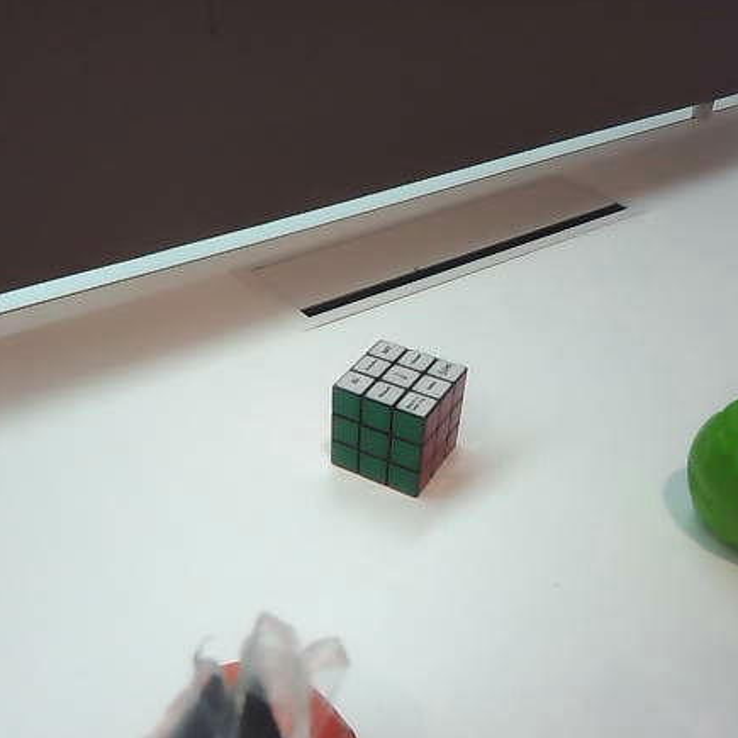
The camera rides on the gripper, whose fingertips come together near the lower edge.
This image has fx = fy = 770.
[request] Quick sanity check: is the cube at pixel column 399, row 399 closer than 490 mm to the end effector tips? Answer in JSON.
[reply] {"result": true}
